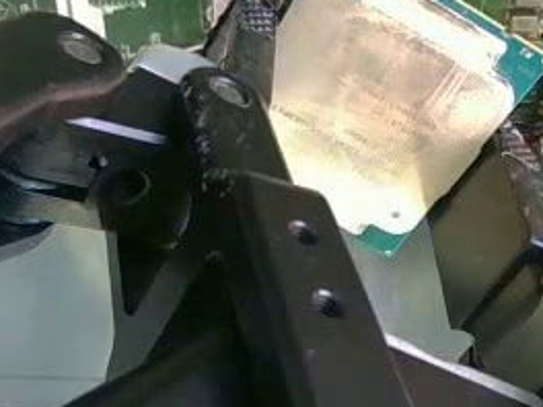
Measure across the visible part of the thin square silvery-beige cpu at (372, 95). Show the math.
Real size ≈ 4.0 cm
Edges: (276, 34), (474, 160)
Size in the image = √((474 - 276)² + (160 - 34)²) = 235 px
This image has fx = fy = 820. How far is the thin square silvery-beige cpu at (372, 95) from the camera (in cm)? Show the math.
Depth = focal length · real size / size in the image = 820 · 4.0 / 235 = 14.0 cm
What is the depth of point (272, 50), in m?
0.135
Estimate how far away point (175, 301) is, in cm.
9.6
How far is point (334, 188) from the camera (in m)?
0.143
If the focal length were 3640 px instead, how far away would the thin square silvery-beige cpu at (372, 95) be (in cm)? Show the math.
Depth = focal length · real size / size in the image = 3640 · 4.0 / 235 = 62.0 cm
